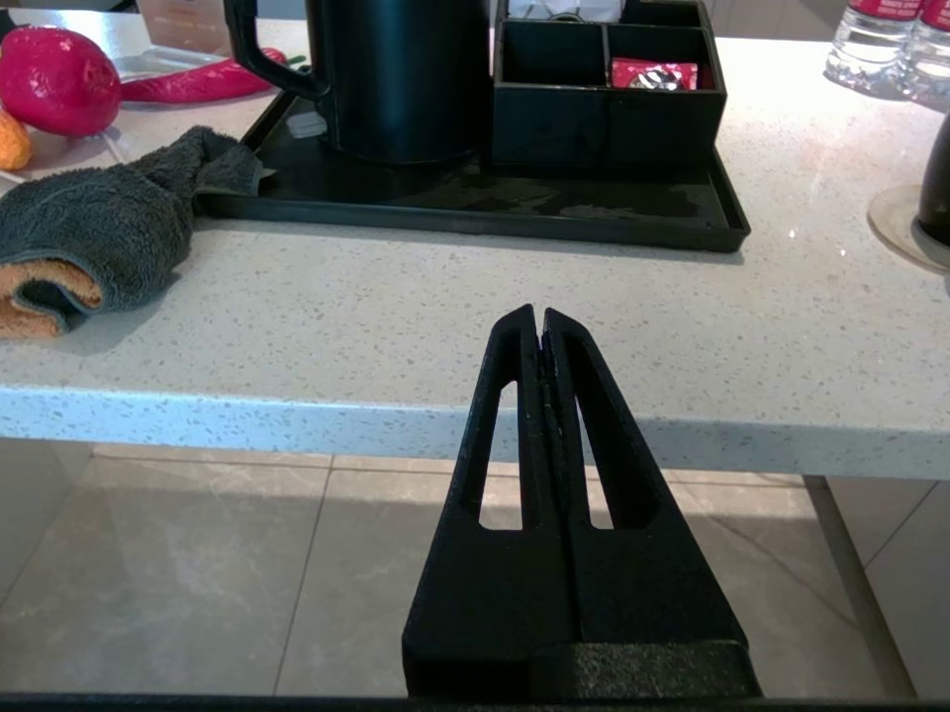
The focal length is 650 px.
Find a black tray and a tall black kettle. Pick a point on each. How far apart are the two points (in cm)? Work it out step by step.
Black tray: at (661, 209), depth ≈ 44.6 cm
Tall black kettle: at (397, 85), depth ≈ 44.2 cm
Difference across the image ≈ 20.1 cm
Depth difference = 44.6 - 44.2 = 0.4 cm
Total distance = sqrt(difference across the image^2 + depth difference^2) = sqrt(20.1^2 + 0.4^2) = 20.1 cm
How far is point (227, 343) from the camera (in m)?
0.34
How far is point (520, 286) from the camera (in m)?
0.39
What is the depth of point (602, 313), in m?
0.37
